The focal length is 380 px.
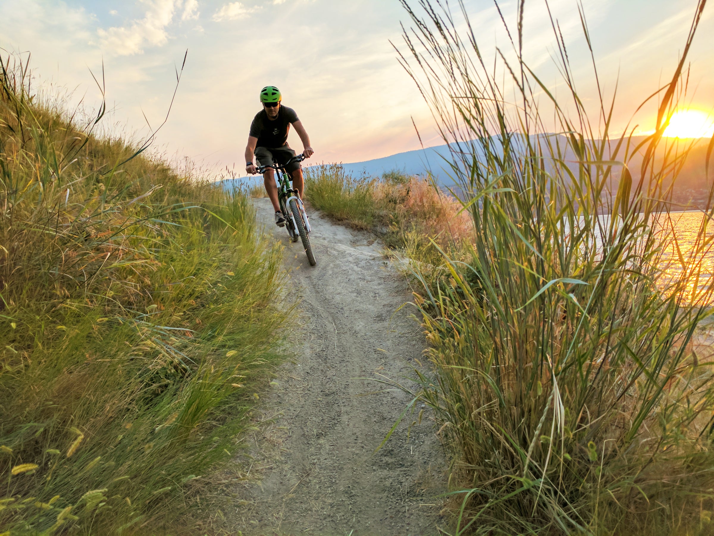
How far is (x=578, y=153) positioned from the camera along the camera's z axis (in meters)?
1.48

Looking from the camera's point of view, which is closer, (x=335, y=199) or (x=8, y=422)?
(x=8, y=422)

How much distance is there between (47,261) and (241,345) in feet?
4.92

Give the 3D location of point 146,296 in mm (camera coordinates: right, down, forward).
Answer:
(-1600, 218, 2904)

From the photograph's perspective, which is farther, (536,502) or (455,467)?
(455,467)

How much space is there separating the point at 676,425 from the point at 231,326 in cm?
298

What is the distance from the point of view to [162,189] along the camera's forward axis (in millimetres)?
5727

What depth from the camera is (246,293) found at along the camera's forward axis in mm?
3852

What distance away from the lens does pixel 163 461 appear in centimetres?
205

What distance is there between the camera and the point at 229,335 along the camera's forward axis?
3.29 meters

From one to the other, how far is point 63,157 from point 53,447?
2.57 metres

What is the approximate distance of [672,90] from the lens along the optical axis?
4.11 feet

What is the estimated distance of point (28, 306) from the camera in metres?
2.20

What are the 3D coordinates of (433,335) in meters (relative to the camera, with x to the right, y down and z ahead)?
(0.49, 0.44, 2.48)

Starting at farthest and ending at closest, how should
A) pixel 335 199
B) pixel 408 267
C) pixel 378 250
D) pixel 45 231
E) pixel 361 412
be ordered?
pixel 335 199 > pixel 378 250 > pixel 408 267 > pixel 361 412 > pixel 45 231

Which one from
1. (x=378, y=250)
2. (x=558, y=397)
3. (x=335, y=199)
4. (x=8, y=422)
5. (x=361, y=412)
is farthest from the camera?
(x=335, y=199)

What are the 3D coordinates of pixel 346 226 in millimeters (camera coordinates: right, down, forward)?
(-233, -947, 8648)

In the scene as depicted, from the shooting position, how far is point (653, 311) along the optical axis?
5.11 ft

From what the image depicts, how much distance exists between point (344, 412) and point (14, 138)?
10.8 ft

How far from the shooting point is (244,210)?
657 centimetres

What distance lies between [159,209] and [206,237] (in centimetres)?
78

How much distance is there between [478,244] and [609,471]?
1.02 meters

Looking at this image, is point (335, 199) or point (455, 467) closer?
point (455, 467)
